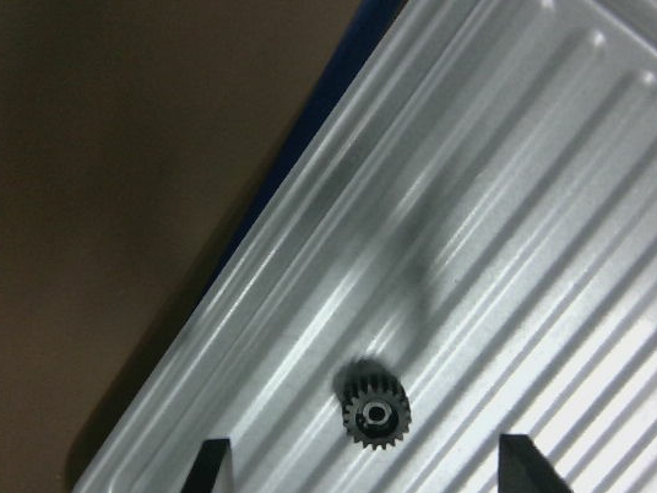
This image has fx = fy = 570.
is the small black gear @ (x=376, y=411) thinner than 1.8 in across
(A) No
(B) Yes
(B)
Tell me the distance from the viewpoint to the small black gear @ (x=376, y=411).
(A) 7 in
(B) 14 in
(A)
